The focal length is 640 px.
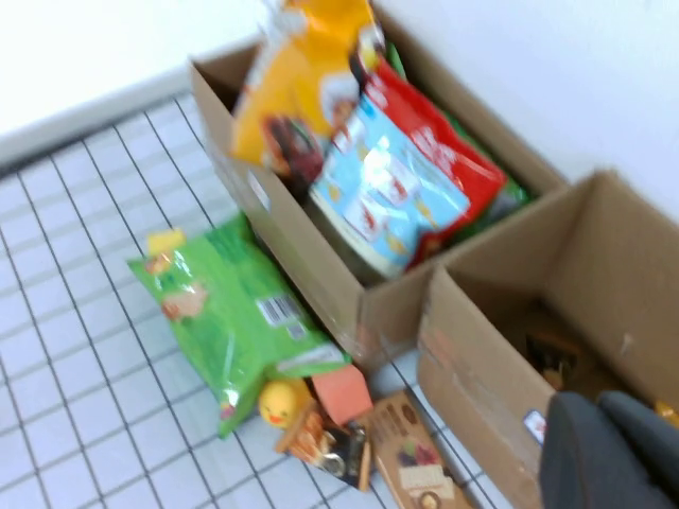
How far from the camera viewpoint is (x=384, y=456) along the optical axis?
1.812 ft

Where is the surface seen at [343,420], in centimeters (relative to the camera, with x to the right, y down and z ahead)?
(0.5, 13.2, 56.2)

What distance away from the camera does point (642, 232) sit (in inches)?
19.52

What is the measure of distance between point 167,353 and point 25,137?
33.8cm

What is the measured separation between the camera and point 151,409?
59.0cm

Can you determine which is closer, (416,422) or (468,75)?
(416,422)

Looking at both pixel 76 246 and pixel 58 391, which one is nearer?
pixel 58 391

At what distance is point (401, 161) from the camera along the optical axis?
0.53 m

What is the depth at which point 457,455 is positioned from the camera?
1.870ft

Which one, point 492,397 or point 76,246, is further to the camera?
point 76,246

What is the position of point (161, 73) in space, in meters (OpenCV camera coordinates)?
(-0.221, -0.247, 0.817)

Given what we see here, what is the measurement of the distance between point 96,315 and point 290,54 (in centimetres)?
31.8

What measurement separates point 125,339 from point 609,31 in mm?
497

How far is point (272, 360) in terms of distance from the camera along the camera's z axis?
555 mm

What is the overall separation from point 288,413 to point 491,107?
34.1 centimetres

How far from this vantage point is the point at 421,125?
20.88 inches

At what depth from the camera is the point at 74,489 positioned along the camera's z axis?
1.796 feet

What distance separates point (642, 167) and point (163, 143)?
0.53 meters

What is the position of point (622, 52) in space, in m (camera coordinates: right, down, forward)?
(0.206, -0.157, 0.469)

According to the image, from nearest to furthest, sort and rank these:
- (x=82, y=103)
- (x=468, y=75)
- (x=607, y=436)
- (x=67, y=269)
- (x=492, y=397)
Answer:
(x=607, y=436) → (x=492, y=397) → (x=468, y=75) → (x=67, y=269) → (x=82, y=103)

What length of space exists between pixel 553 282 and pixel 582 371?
8.7cm

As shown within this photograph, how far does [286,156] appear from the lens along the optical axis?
0.55 metres

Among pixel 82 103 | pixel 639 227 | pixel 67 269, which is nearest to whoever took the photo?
pixel 639 227
